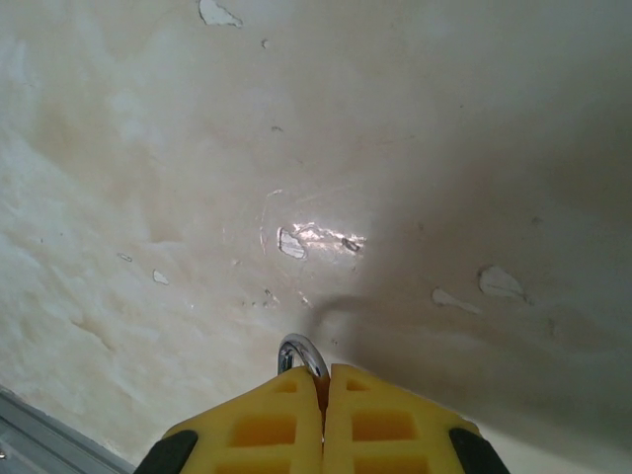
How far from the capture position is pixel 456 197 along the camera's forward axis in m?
0.07

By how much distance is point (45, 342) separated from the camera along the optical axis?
0.19 metres

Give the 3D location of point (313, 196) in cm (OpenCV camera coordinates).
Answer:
(-0.1, -1.0, 8.8)

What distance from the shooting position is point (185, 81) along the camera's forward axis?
0.306 ft

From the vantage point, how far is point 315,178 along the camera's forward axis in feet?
0.28

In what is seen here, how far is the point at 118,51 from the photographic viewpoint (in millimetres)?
100

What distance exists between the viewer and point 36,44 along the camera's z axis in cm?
11.4

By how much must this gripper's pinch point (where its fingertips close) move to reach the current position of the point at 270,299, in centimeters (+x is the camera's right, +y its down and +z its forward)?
(-1.3, -1.9, 1.3)

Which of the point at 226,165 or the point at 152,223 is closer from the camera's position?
the point at 226,165

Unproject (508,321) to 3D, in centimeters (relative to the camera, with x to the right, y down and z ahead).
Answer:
(3.9, 1.6, 7.8)

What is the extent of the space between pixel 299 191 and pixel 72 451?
248mm

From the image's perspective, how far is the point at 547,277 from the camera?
71mm

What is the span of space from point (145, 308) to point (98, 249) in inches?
1.07

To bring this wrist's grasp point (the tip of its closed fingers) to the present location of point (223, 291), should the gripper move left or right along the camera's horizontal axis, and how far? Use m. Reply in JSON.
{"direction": "left", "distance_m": 0.028}

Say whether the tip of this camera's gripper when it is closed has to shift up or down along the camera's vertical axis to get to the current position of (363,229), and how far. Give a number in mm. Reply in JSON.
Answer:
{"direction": "up", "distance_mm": 38}

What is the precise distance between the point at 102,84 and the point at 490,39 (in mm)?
99

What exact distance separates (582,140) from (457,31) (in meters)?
0.03

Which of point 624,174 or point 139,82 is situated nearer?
point 624,174

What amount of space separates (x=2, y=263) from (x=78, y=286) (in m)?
0.06

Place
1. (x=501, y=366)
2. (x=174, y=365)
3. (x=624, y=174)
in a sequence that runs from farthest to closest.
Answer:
(x=174, y=365), (x=501, y=366), (x=624, y=174)

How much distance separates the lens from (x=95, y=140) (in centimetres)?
11.7

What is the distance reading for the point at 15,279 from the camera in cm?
18.0

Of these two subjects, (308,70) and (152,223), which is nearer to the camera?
(308,70)

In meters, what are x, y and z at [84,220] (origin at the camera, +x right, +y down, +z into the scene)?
(-0.081, -0.007, 0.135)

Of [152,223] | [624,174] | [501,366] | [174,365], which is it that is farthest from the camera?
[174,365]

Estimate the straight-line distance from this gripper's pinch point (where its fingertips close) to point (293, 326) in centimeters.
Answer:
1.9
